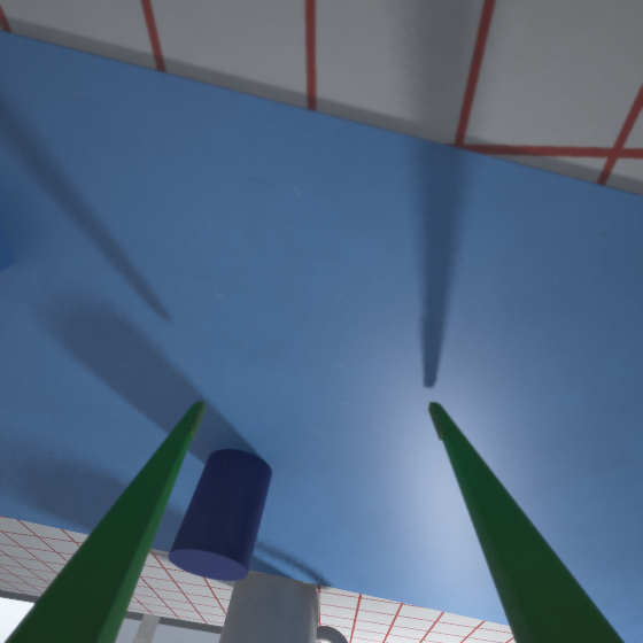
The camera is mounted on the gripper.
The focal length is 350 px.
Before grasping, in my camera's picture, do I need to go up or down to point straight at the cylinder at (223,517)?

down

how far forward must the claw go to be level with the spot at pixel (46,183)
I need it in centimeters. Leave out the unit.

0.9

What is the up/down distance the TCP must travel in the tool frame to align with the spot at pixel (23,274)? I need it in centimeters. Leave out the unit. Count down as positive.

-4.7

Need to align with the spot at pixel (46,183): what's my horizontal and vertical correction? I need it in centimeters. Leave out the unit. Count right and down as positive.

[-8.0, -8.0]

